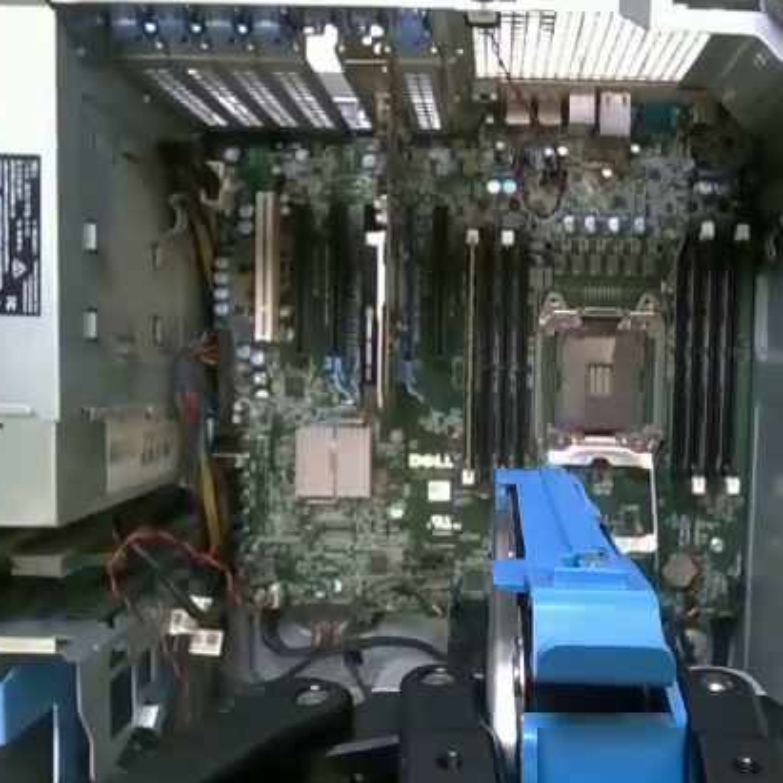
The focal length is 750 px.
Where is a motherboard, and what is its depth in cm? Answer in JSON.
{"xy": [444, 311], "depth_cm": 44.4}
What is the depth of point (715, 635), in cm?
47.3
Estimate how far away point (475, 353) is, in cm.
44.5
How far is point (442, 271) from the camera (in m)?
0.442
